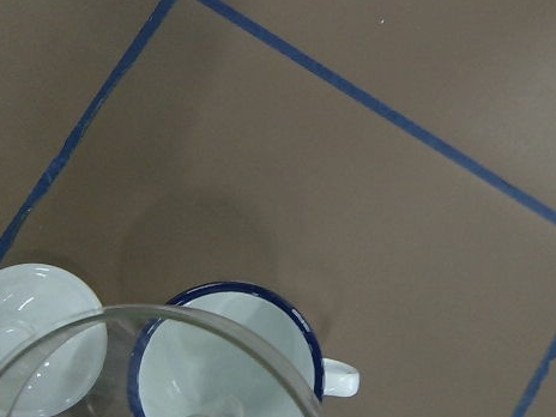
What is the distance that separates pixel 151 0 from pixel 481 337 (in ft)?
1.192

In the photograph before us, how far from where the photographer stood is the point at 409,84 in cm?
43.8

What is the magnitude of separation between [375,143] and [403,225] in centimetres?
6.8

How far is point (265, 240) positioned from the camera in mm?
424

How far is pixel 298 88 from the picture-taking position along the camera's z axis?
0.432 meters

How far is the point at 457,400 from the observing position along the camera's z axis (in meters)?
0.424

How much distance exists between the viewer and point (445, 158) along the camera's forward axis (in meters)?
0.436

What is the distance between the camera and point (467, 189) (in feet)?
1.427

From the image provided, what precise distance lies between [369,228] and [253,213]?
0.090 metres

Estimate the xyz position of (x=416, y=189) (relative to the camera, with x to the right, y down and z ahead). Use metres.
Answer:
(0.108, -0.015, 0.433)

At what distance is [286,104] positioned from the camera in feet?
1.414

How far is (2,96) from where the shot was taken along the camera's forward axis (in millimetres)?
419

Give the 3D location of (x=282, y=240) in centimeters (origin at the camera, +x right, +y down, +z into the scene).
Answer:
(0.3, 2.4, 42.5)

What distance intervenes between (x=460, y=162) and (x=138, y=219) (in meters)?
0.253

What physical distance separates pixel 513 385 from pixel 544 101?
0.228 m

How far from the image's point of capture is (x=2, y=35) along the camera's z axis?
422mm

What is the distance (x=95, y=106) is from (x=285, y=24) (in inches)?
6.23

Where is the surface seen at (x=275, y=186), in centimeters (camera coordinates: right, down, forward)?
(-0.2, -1.7, 42.7)
